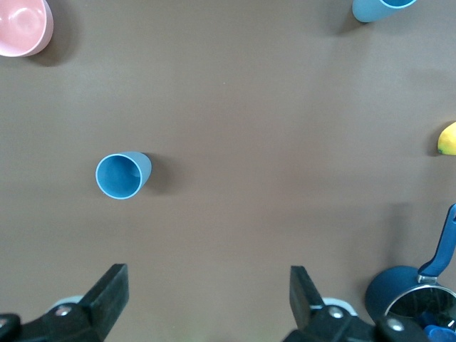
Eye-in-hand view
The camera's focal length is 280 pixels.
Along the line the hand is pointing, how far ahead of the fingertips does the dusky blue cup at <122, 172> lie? 37.8 centimeters
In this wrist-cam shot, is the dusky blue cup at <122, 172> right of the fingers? no
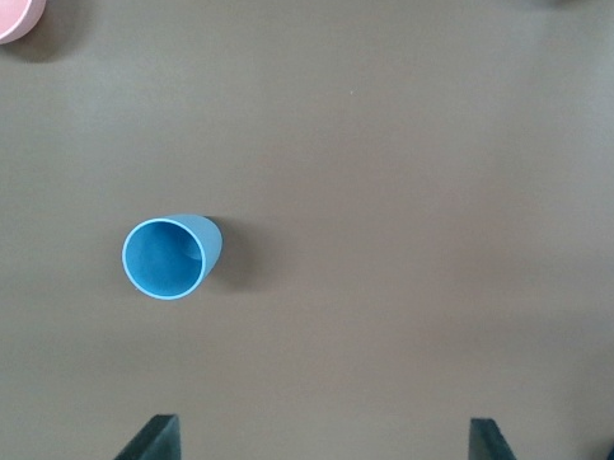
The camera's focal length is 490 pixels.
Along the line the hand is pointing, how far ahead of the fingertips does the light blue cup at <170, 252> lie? 37.8 centimeters
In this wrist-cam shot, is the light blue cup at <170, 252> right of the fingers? no
